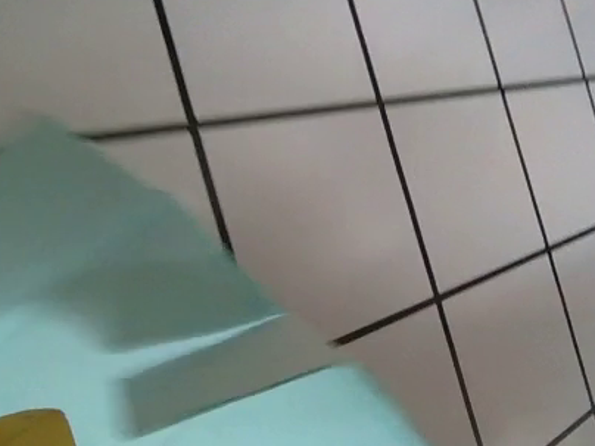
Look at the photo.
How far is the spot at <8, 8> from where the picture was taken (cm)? 20.3 cm
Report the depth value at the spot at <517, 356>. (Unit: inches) 12.0 in
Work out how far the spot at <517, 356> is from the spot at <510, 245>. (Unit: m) 0.062 m
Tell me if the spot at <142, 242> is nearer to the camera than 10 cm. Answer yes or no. no
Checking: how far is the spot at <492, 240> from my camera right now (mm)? 311 mm
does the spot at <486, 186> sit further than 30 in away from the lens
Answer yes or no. no
